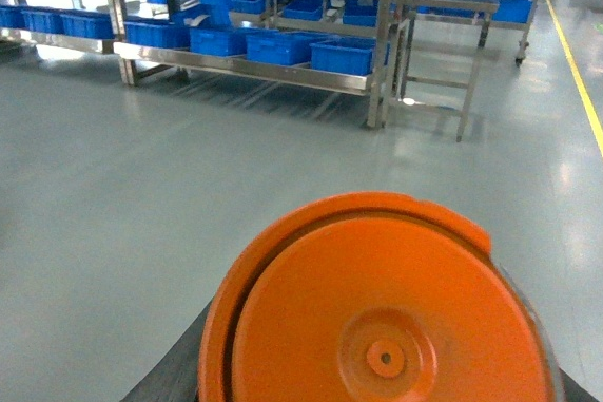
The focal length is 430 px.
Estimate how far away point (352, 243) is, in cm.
7.1
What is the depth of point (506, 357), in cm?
6.9
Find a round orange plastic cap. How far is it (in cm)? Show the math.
Pixel: (382, 325)
Edge pixels: (210, 309), (531, 309)
Size in pixels = 531 − 210 = 321 px
Actual size ≈ 5.4 cm
Depth = focal length × actual size ÷ size in pixels = 430 × 5.4 ÷ 321 = 7.2 cm
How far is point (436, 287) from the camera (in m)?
0.071
